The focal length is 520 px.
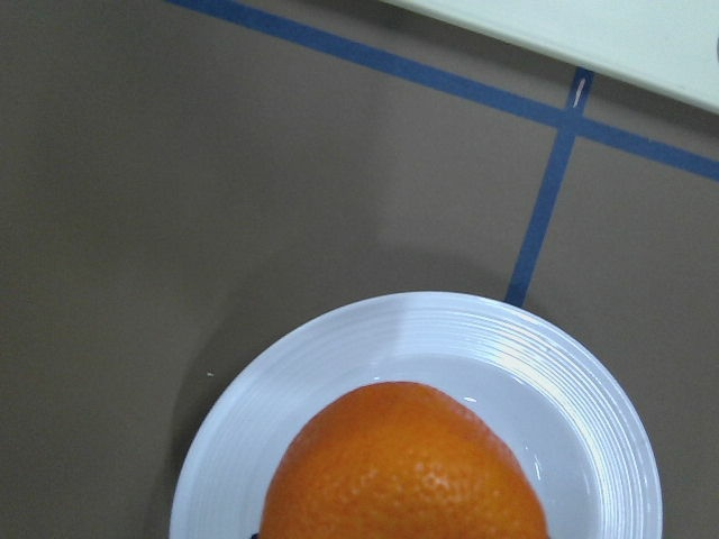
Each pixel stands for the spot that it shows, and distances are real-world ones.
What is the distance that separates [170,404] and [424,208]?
0.159m

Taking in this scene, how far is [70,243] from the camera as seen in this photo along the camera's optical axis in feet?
0.820

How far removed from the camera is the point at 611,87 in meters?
0.265

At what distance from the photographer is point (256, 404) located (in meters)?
0.227

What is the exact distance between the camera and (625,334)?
27.4 cm

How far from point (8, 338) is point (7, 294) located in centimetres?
2.1

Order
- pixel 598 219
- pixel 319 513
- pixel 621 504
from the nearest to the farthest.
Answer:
pixel 319 513 → pixel 621 504 → pixel 598 219

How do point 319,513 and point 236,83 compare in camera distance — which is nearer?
point 319,513

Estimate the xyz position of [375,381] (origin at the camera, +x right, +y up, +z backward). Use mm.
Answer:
(7, -49, -237)

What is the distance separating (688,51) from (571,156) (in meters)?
0.081

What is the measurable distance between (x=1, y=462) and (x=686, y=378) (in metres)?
0.351

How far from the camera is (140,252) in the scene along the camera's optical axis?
0.253 metres

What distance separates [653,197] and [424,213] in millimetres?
121

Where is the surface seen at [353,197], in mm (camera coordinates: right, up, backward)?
(-3, 37, -259)

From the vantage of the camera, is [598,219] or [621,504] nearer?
[621,504]

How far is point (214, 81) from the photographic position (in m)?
0.251

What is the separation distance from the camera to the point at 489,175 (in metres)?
0.263

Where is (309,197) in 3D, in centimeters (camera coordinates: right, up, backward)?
(-2.5, 3.7, -25.7)

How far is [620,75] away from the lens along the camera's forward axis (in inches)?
10.26

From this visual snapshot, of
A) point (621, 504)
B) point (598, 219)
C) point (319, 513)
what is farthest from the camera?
point (598, 219)

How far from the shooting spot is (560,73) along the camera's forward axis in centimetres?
26.3

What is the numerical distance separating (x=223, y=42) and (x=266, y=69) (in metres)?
0.024
